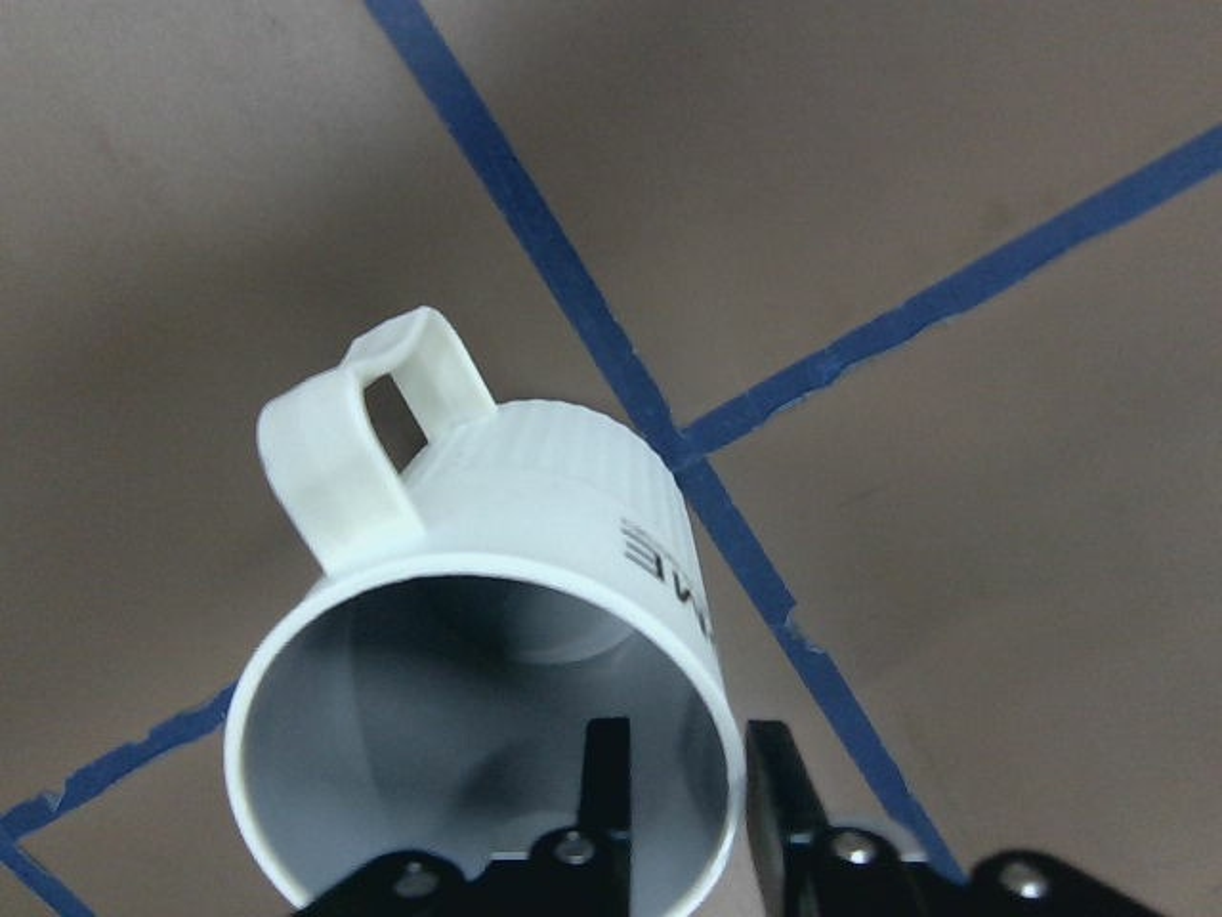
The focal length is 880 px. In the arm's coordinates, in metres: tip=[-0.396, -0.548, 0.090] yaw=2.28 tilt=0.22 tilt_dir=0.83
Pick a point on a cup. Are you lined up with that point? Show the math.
Cup: pixel (506, 597)
Spot straight below the gripper: (682, 767)
Error right in the image ≈ -0.039 m
Error up in the image ≈ -0.003 m
Image right, in the arm's axes = (cos(yaw), sin(yaw)) = (cos(2.28), sin(2.28)) = (-0.651, 0.759)
Image up, in the arm's axes = (-sin(yaw), cos(yaw)) = (-0.759, -0.651)
Move = error right * image right + error up * image up = -0.039 * (-0.651, 0.759) + (-0.003) * (-0.759, -0.651) = (0.028, -0.028) m
Goal = tip + move = (-0.396, -0.548) + (0.028, -0.028) = (-0.368, -0.576) m
Distance to move = sqrt(0.028^2 + (-0.028)^2) = 0.040 m
Lined up (within 0.02 m)? 0.040 >= 0.02, so no
